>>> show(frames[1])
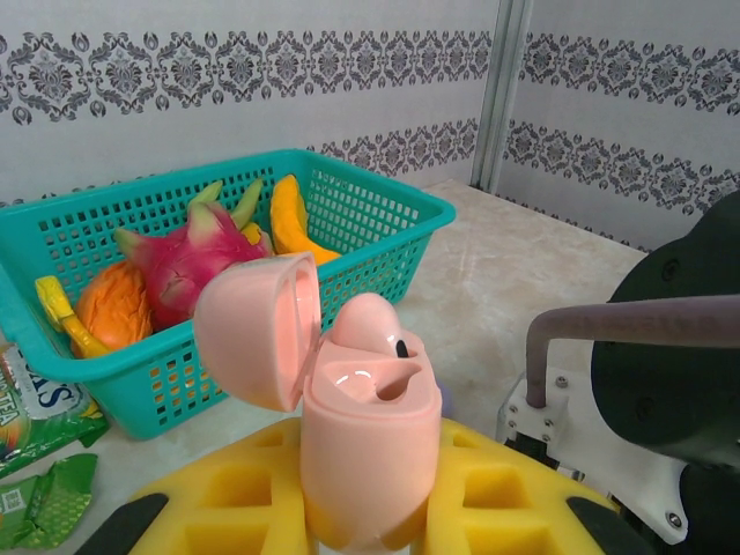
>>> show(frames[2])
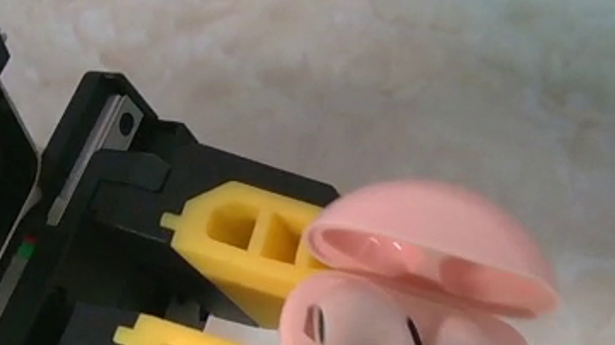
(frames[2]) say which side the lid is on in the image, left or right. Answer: Right.
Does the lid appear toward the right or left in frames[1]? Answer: Left.
